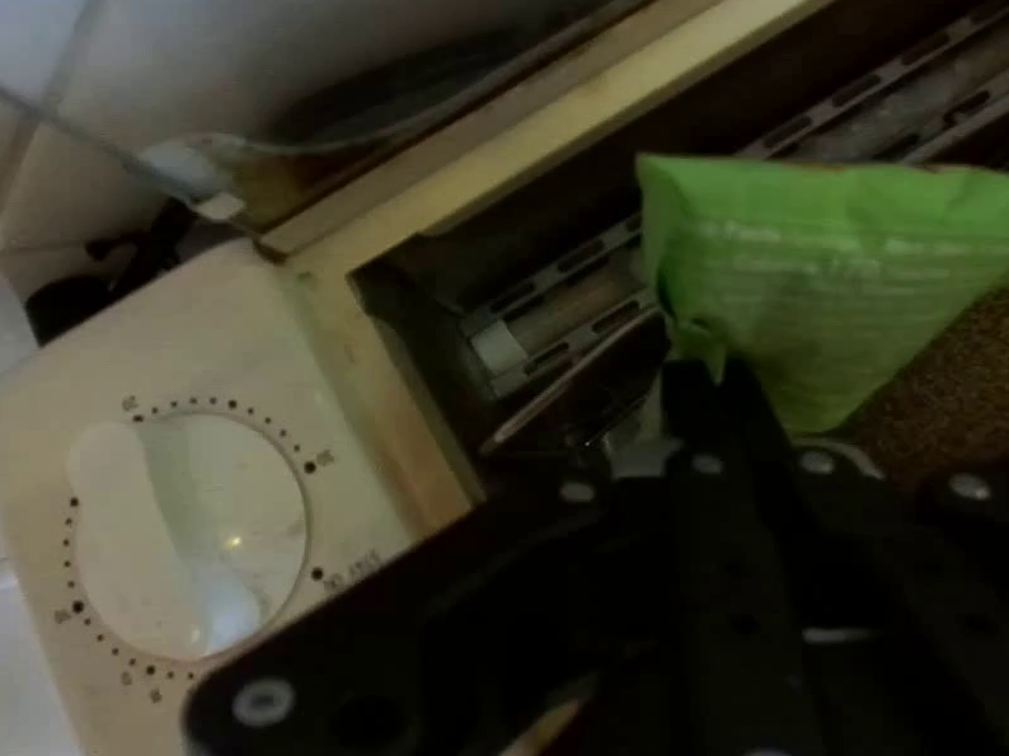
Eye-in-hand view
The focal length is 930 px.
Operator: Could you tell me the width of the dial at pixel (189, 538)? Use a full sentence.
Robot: The real-world width of the dial at pixel (189, 538) is close to 39 mm.
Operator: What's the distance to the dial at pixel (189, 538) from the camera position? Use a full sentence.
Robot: Relative to the camera, the dial at pixel (189, 538) sits at a depth of 157 mm.
